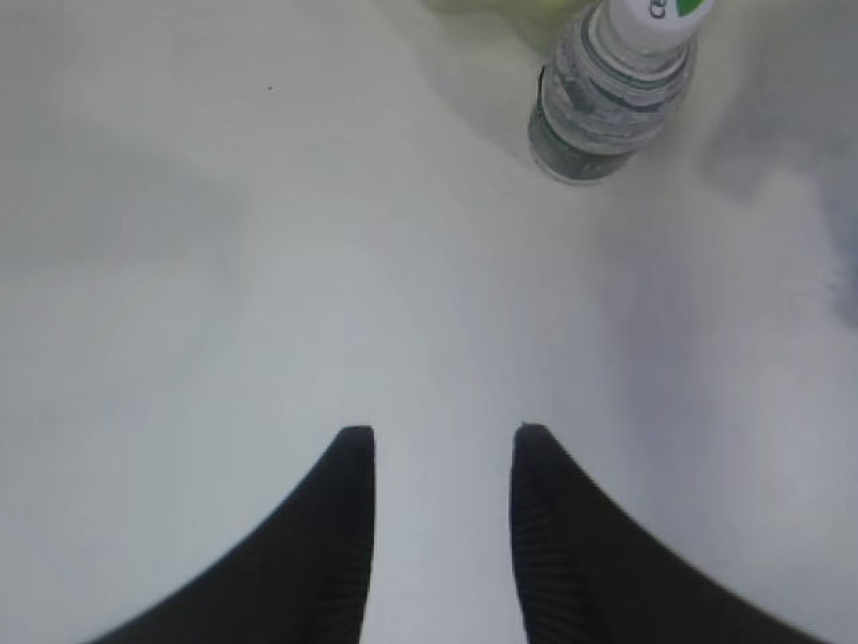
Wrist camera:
Q1. Identify whether the bottle at x=614, y=79 is left or right of the gripper in the image.
A1. right

